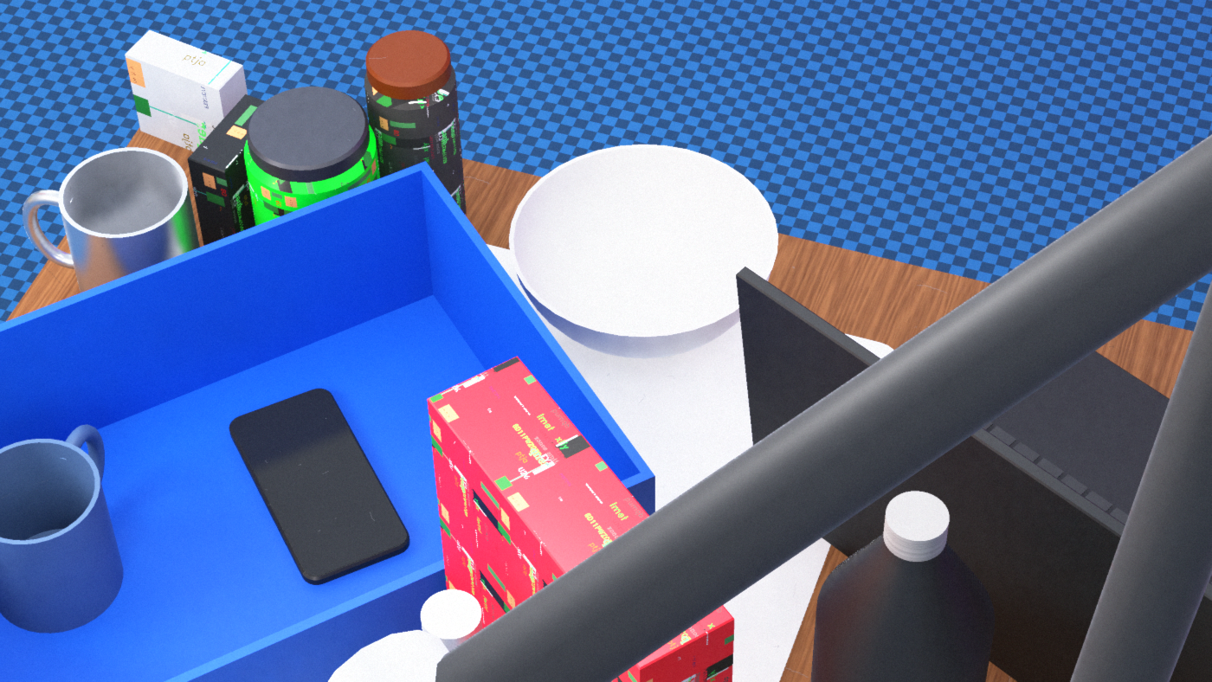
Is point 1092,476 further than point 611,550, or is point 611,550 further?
point 1092,476

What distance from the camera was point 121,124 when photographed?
2.740m

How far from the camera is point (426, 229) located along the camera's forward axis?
167.5cm

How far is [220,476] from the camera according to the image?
1.618 m

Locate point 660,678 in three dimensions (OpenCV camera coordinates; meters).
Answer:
(0.026, 0.159, 1.200)

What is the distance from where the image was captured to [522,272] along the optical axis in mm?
1674

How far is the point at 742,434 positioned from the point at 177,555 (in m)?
0.366

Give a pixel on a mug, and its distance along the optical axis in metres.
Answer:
(117, 208), 1.715 metres

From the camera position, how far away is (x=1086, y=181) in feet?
8.722

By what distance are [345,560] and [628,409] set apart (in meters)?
0.217

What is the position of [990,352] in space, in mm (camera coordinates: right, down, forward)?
(135, 4, 894)

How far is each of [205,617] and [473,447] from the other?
0.341 metres

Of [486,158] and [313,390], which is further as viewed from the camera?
[486,158]

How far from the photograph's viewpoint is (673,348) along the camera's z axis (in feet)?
5.345

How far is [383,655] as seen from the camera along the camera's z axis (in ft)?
2.913

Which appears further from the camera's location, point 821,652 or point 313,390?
point 313,390

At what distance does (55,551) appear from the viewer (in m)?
1.484

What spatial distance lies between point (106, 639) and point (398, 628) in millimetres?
209
